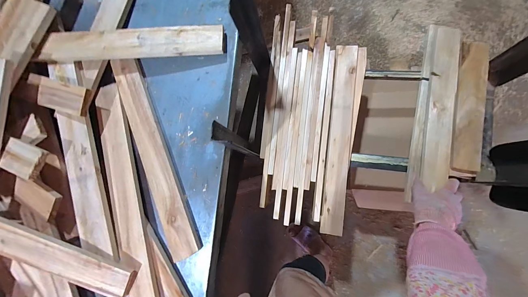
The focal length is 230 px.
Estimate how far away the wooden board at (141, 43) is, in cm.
48.9
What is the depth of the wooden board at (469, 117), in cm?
58.7
